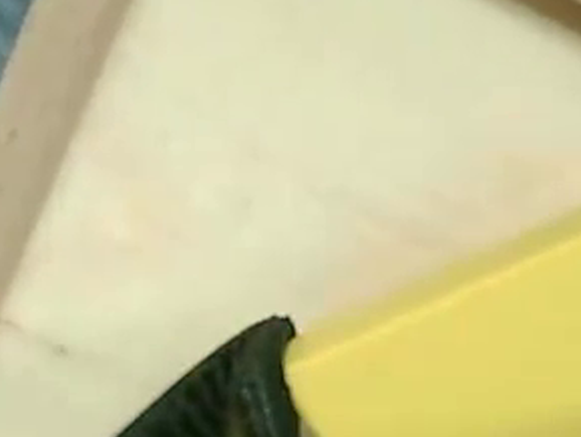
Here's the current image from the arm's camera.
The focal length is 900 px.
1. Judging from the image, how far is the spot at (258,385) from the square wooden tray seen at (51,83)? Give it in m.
approx. 0.052m
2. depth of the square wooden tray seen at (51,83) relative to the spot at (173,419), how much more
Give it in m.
approx. 0.024m
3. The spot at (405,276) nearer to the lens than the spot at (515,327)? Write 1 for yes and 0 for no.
0
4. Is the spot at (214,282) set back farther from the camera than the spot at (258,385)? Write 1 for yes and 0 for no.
1
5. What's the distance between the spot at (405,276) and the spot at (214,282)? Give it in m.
approx. 0.029m
